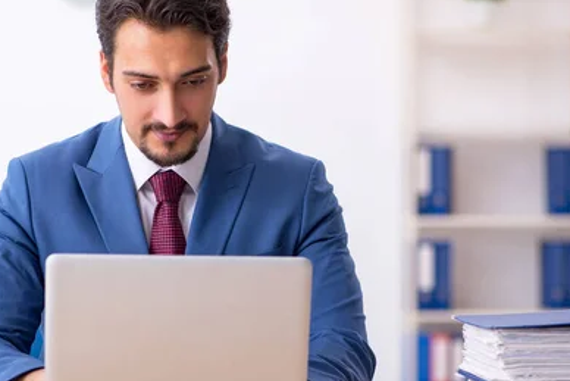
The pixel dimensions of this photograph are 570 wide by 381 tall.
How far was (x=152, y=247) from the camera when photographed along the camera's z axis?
2.12 meters

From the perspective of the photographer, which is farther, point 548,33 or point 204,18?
point 548,33

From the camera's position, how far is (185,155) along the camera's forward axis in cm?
206

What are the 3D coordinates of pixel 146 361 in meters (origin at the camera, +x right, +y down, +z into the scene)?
(-0.17, 0.21, 1.46)

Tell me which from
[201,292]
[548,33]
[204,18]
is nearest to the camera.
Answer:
[201,292]

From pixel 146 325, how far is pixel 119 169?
717mm

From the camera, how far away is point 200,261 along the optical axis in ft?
4.82

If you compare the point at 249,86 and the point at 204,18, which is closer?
the point at 204,18

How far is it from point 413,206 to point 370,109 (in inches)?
18.8

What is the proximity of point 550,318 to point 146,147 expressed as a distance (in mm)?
785

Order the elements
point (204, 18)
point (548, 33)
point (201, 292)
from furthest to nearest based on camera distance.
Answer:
point (548, 33)
point (204, 18)
point (201, 292)

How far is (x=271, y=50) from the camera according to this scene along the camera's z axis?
4.83 meters

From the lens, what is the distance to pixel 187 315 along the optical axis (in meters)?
1.46

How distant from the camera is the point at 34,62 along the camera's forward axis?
4756mm

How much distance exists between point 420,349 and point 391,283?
0.38m

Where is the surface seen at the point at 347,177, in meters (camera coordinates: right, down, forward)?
(0.26, -0.05, 4.87)

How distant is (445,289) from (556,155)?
2.29 feet

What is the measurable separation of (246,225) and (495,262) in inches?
119

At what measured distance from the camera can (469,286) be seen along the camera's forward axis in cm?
498

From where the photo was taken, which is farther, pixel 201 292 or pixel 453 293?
pixel 453 293

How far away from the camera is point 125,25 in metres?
2.05

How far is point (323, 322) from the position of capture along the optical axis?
2019 millimetres

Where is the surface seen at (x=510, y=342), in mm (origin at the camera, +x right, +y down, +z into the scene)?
(305, 204, 1597)
